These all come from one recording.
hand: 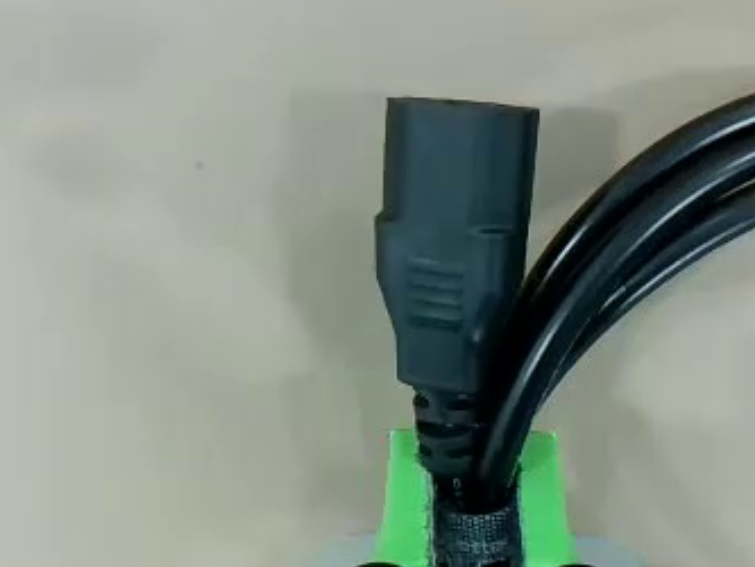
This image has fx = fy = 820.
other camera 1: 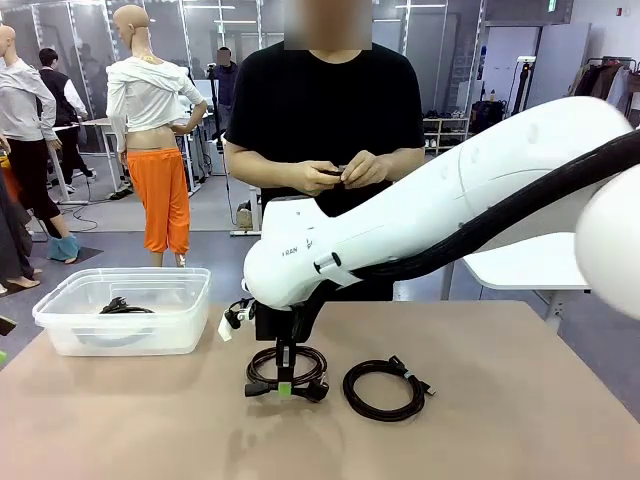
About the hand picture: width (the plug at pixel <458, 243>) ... 2.1 cm
